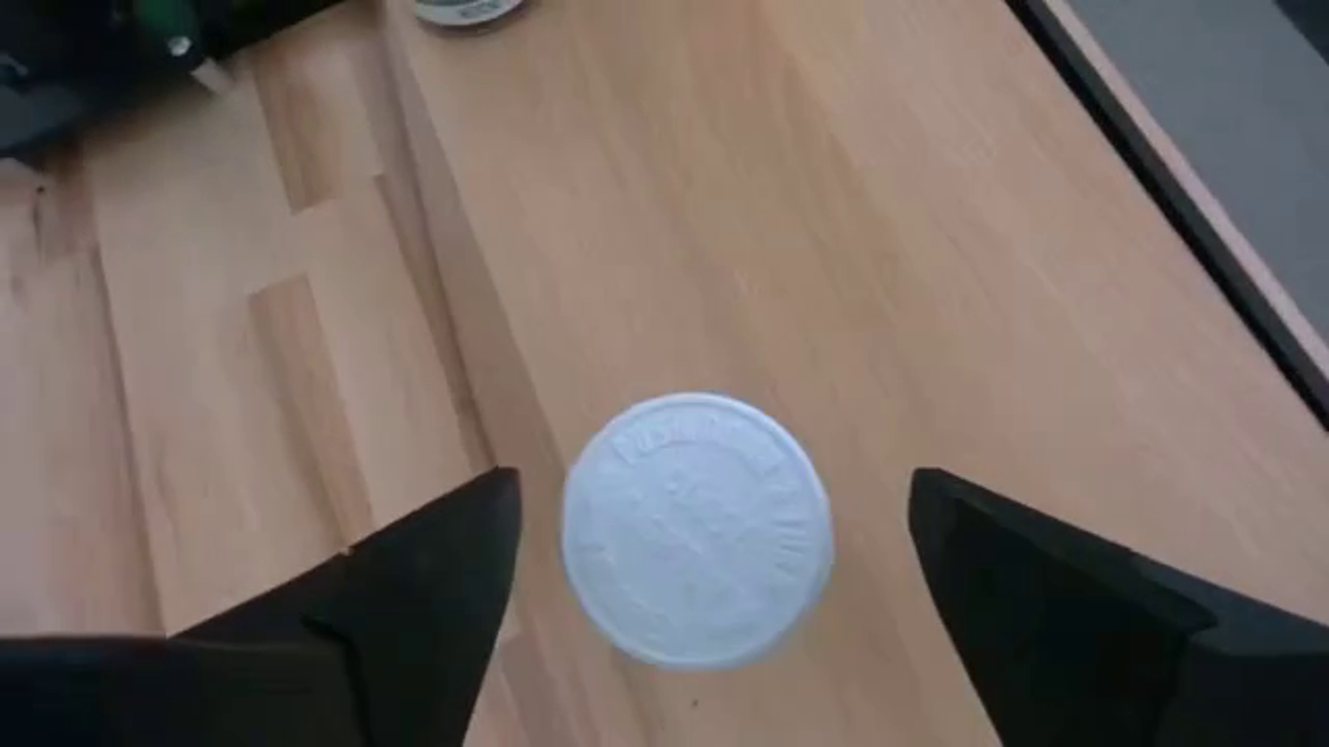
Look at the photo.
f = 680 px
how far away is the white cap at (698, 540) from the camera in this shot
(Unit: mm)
about 105 millimeters

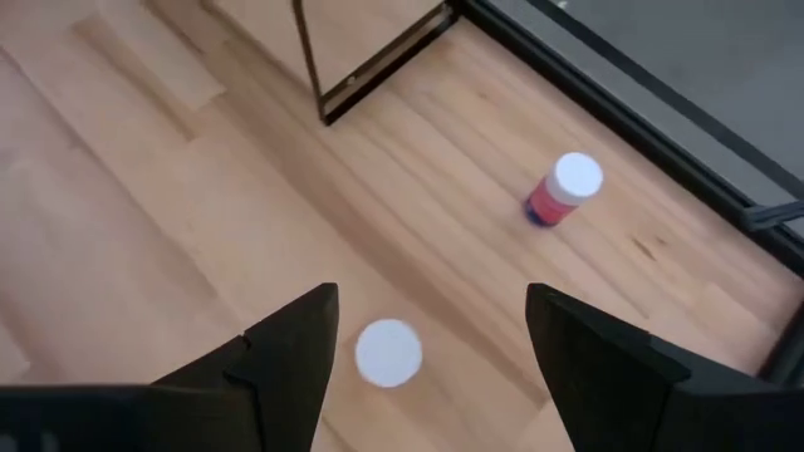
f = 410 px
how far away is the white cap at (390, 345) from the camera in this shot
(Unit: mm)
about 281 millimeters

